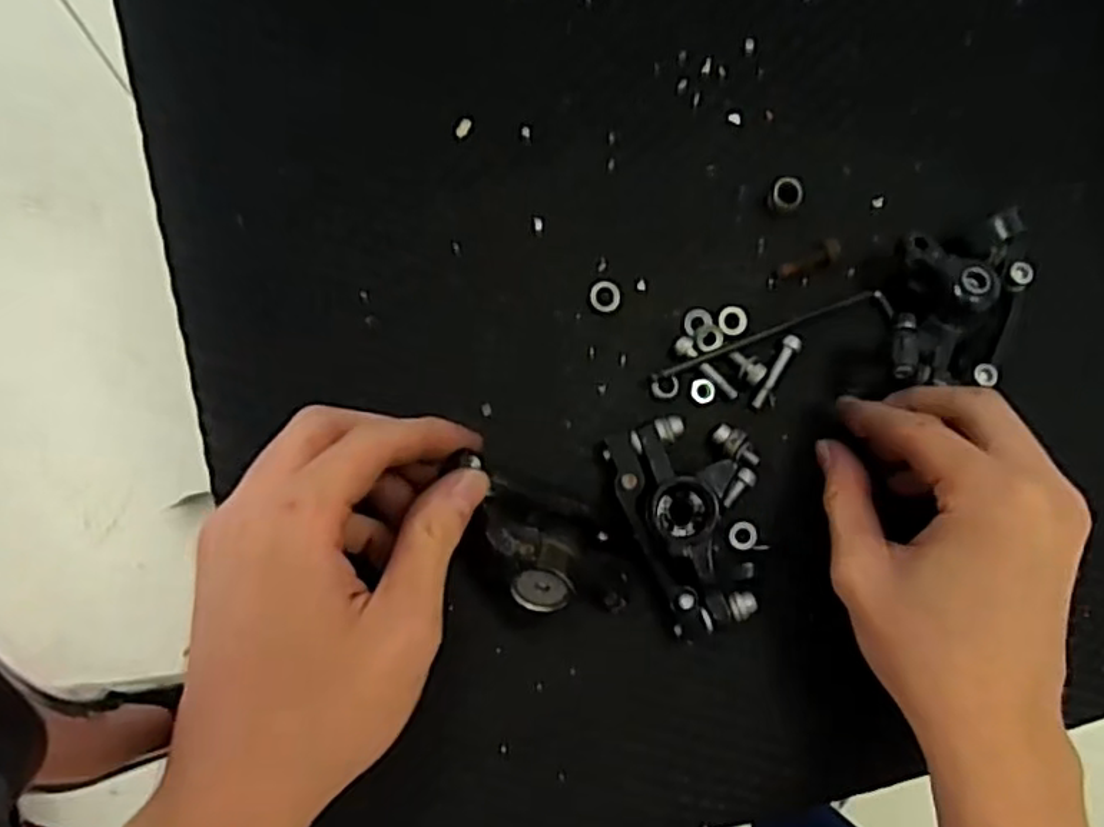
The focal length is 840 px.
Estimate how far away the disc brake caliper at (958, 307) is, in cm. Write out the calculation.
Edge pixels: (990, 214), (990, 385)
Real span: about 7.0 cm
Apparent span = 385 - 214 = 171 px
Distance = focal length * real span / apparent span = 840 * 7.0 / 171 = 34.4 cm
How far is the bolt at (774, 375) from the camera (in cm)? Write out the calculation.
Edge pixels: (795, 335), (757, 409)
Real span: about 3.5 cm
Apparent span = sqrt((795 - 757)^2 + (409 - 335)^2) = 83 px
Distance = focal length * real span / apparent span = 840 * 3.5 / 83 = 35.4 cm
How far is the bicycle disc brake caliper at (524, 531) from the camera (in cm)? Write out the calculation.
Edge pixels: (458, 451), (618, 610)
Real span: about 8.5 cm
Apparent span = sqrt((618 - 458)^2 + (610 - 451)^2) = 226 px
Distance = focal length * real span / apparent span = 840 * 8.5 / 226 = 31.6 cm
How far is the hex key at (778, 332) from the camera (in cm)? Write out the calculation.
Edge pixels: (655, 374), (884, 297)
Real span: about 10.0 cm
Apparent span = sqrt((884 - 655)^2 + (374 - 297)^2) = 242 px
Distance = focal length * real span / apparent span = 840 * 10.0 / 242 = 34.7 cm
